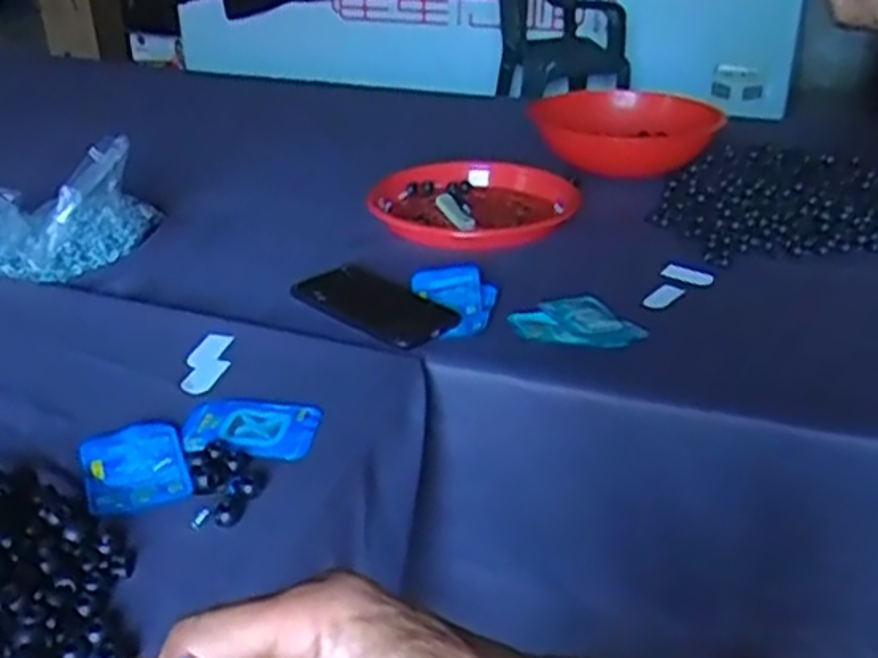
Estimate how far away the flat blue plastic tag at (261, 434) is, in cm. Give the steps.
Opposite edges: (185, 422), (315, 435)
True size ≈ 9.5 cm
Size in pixels = √((315 − 185)² + (435 − 422)²) = 131 px
Focal length ≈ 910 px
Distance = focal length × true size / size in pixels = 910 × 9.5 / 131 = 66.0 cm
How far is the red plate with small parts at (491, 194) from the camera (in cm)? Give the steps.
Opposite edges: (366, 204), (581, 204)
True size ≈ 24.3 cm
Size in pixels = 581 − 366 = 215 px
Distance = focal length × true size / size in pixels = 910 × 24.3 / 215 = 102.9 cm
